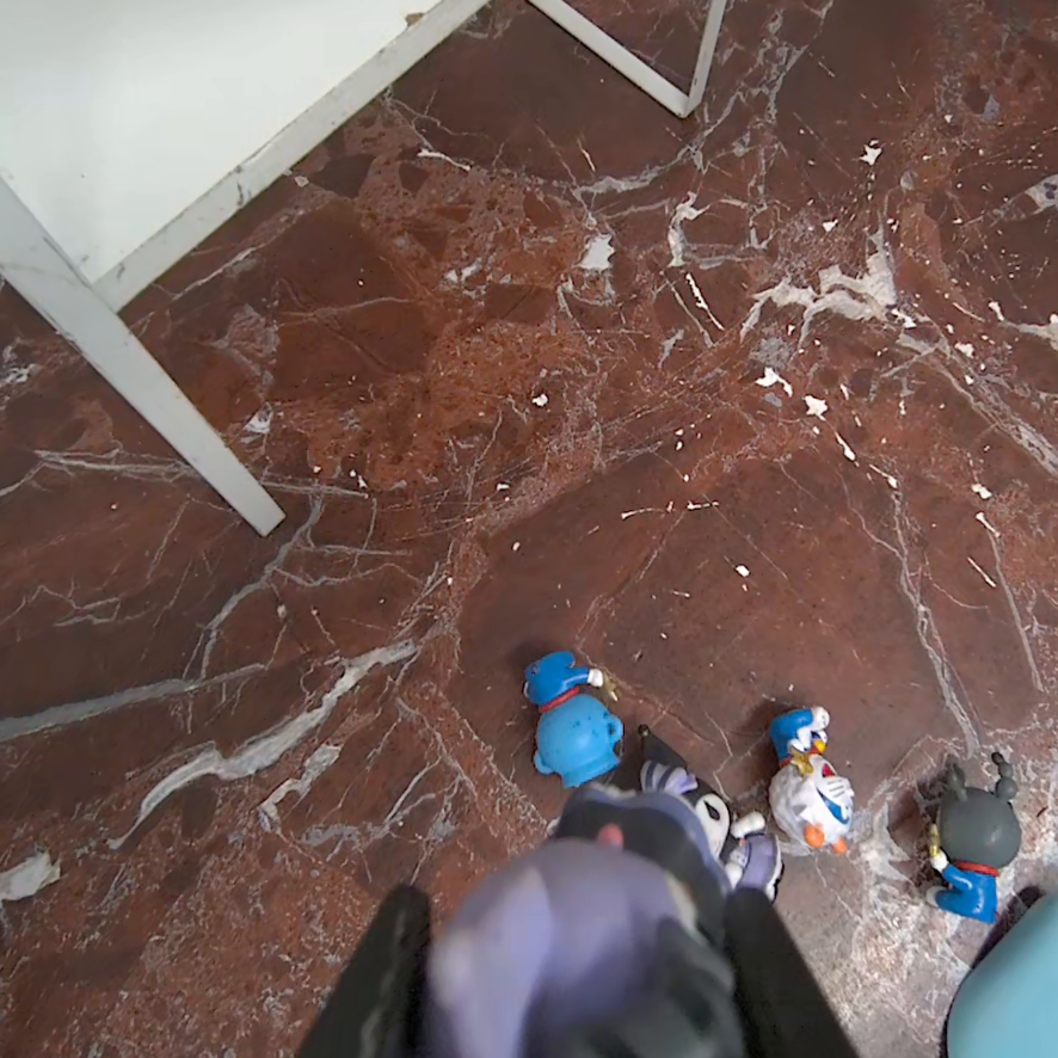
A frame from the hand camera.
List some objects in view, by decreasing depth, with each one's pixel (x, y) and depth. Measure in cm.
1. blue toy figurine: [578, 738], 29.5 cm
2. gray toy figurine: [973, 832], 29.5 cm
3. white duck figurine: [811, 803], 28.9 cm

